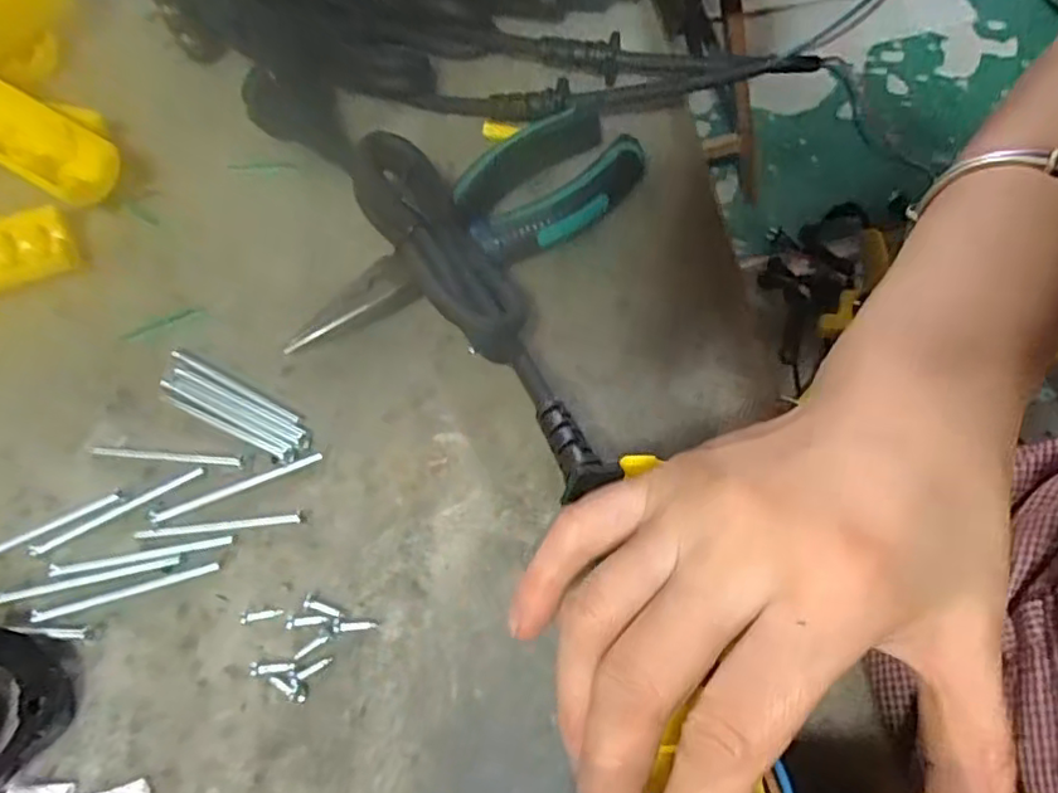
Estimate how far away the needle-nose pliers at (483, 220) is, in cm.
29.1
